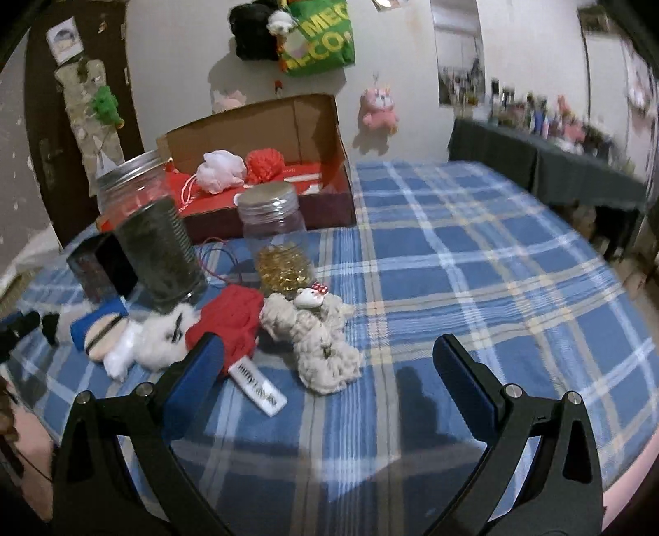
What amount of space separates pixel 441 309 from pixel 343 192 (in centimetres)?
13.8

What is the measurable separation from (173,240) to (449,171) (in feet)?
1.36

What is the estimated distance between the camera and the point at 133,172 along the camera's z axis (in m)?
0.12

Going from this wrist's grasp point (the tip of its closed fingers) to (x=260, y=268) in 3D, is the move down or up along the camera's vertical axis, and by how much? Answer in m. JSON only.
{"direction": "up", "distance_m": 0.033}

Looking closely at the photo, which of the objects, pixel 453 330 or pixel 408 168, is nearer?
pixel 453 330

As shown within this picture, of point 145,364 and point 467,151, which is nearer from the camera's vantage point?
point 145,364

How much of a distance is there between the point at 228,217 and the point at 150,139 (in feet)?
5.03

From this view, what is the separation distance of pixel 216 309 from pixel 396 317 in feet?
0.38

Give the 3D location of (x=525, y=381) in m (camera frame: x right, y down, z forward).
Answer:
(0.116, 0.069, 0.103)

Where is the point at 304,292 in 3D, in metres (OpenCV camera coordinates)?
(-0.015, 0.018, 0.159)

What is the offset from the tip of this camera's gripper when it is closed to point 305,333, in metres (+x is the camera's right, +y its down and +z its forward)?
(-0.012, 0.000, -0.001)

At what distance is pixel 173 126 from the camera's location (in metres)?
1.13

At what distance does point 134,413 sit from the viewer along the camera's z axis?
0.05m

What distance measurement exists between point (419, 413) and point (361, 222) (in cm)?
19.9

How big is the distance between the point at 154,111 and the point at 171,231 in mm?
1557

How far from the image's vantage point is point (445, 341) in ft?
0.32

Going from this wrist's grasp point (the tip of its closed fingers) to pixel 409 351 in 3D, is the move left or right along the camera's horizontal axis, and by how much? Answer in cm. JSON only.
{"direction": "right", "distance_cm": 4.7}

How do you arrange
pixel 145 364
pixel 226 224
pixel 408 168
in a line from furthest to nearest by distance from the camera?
pixel 408 168 > pixel 226 224 > pixel 145 364

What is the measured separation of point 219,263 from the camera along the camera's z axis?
9.20 inches

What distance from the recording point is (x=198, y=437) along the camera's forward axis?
10.2 cm

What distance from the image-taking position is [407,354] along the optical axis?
5.38 inches

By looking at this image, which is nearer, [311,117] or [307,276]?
[307,276]

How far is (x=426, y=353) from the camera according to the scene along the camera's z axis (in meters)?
0.14

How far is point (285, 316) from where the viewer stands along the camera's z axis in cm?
12.8

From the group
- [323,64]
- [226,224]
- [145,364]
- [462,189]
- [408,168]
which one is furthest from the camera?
[323,64]

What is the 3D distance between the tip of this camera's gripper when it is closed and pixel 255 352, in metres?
0.05

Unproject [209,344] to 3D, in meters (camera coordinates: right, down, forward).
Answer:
(-0.049, 0.033, 0.094)
